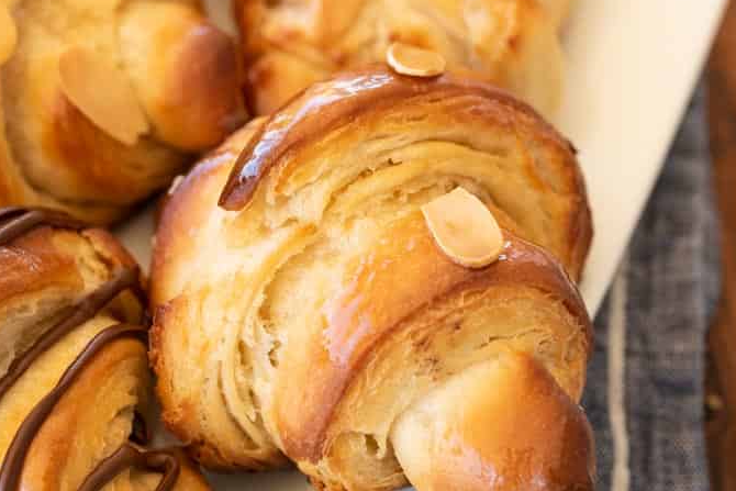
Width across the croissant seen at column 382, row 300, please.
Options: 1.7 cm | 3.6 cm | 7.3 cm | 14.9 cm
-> 7.3 cm
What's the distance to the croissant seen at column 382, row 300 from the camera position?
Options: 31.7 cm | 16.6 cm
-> 31.7 cm
